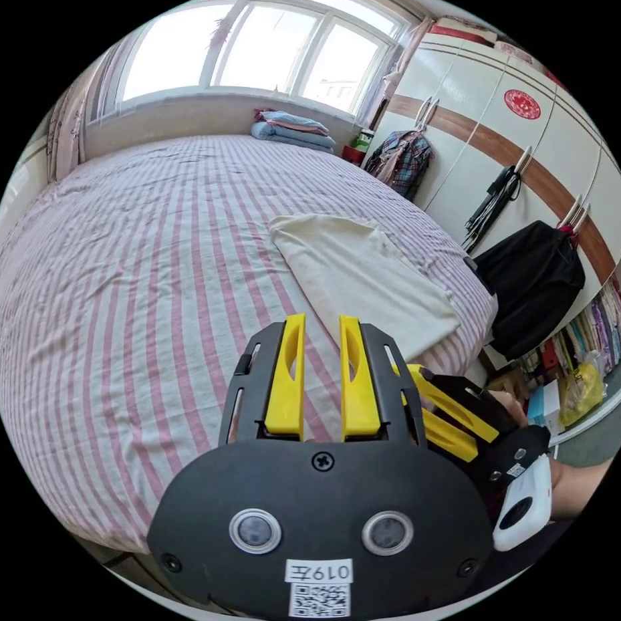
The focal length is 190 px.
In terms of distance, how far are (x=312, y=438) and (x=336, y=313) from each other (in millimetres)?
204

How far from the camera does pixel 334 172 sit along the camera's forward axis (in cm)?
105.7

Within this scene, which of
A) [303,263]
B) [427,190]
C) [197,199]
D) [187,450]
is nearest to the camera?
[187,450]

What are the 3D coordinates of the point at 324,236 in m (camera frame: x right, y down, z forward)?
(0.034, -0.185, 0.447)

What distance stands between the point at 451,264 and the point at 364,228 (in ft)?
1.590

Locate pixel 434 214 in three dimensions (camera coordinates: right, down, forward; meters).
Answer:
(1.367, -1.078, 1.656)

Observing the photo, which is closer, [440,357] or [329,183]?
[440,357]

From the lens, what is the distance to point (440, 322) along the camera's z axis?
36.3 cm

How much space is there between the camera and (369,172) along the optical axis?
1899 mm

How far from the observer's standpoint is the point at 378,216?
0.735m

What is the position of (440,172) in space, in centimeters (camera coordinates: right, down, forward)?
(137.7, -150.2, 140.0)

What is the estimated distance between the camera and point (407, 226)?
2.505 feet

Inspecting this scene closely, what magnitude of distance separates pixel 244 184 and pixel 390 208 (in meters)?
0.732

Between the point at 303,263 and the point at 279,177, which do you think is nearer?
the point at 303,263

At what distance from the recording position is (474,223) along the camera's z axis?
128.3 cm

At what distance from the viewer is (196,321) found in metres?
0.270

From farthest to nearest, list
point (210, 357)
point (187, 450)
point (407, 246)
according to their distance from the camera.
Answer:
point (407, 246) → point (210, 357) → point (187, 450)

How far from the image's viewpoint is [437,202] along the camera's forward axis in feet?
5.180

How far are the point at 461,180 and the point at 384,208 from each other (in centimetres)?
145.5

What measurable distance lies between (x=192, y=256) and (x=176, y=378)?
0.823 ft

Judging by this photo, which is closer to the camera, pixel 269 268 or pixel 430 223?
pixel 269 268

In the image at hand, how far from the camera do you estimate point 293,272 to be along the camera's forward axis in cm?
37.6

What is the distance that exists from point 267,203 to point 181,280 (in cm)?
39.1
